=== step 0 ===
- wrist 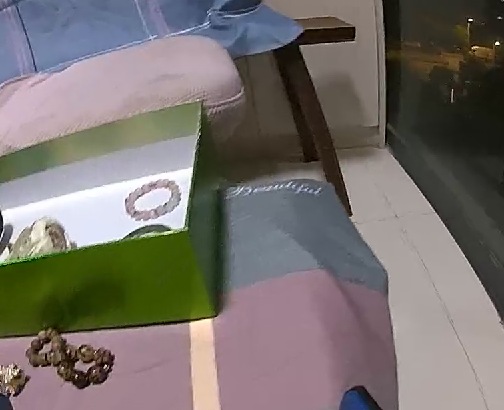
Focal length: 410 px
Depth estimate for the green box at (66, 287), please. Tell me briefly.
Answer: Roughly 23.3cm.
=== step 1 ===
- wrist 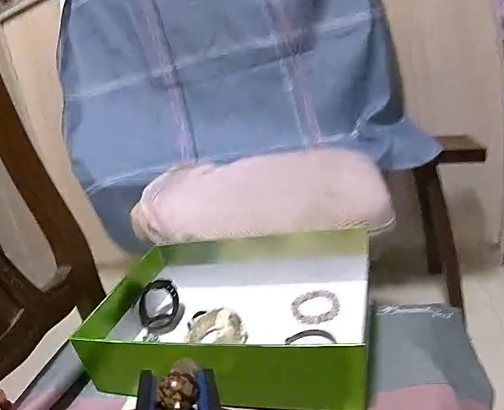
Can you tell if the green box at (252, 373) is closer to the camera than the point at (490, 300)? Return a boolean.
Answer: true
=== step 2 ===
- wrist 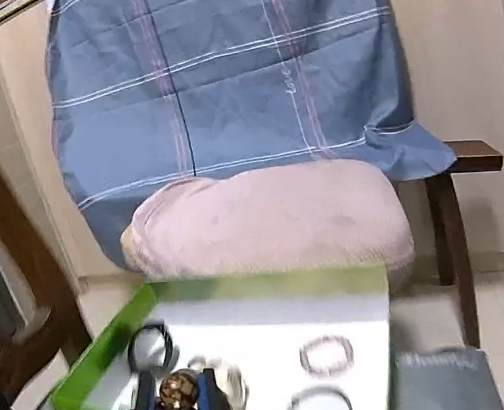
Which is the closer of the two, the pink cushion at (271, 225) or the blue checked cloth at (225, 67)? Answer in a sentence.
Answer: The pink cushion is closer to the camera.
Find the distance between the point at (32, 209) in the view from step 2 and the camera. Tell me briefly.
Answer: Looks like 128.3cm.
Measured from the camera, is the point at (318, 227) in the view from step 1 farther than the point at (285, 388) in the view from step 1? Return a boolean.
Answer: true
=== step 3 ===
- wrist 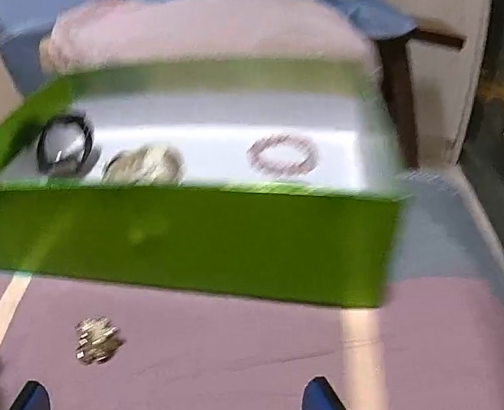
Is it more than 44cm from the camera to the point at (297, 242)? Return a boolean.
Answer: false
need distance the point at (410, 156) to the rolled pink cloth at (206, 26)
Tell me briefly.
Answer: About 64.2cm.
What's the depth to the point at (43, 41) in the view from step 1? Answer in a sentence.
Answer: I'd estimate 118.9cm.
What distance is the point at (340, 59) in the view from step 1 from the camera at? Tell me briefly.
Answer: 101.8cm, roughly.
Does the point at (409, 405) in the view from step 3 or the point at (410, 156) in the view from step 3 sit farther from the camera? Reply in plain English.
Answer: The point at (410, 156) in the view from step 3, I'd say.
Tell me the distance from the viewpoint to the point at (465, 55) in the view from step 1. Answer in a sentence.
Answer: It's roughly 98.1cm from the lens.
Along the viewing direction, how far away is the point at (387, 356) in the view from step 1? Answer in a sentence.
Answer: I'd say 34.4cm.
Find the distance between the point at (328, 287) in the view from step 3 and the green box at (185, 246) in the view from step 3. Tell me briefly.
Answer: roughly 7.5cm
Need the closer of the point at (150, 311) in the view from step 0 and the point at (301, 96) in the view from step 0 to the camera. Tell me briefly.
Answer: Closer: the point at (150, 311) in the view from step 0
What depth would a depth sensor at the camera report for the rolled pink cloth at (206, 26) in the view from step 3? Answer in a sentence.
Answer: Its depth is about 42.5cm.
